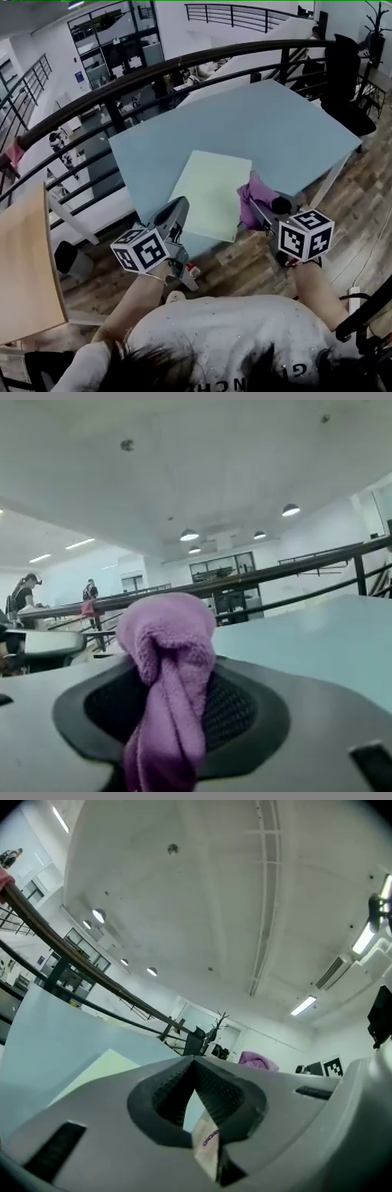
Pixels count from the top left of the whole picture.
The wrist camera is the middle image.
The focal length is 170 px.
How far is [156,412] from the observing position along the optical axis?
5.010 ft

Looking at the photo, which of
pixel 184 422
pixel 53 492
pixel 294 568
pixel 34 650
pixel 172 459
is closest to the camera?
pixel 34 650

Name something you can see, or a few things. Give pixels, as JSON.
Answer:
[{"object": "cloth", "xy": [169, 654]}]

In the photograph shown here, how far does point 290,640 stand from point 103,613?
110.4 centimetres

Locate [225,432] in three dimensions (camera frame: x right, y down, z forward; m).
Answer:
(0.674, -2.980, 2.220)

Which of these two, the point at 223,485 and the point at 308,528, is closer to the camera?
the point at 223,485

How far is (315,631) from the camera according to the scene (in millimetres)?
622

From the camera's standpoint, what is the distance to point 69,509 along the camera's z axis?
1.800m

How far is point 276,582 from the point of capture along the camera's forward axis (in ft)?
27.232

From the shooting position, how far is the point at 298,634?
645 mm

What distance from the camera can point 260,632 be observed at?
0.775 metres

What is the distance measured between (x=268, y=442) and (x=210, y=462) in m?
1.399

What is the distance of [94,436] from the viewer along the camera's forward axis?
5.186 ft

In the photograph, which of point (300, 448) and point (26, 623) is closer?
point (26, 623)

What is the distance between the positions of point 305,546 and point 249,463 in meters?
4.194

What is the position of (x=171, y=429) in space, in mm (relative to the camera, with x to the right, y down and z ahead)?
(-320, -2762, 1929)

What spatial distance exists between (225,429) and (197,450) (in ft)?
2.284

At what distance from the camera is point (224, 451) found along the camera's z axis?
2.748 m
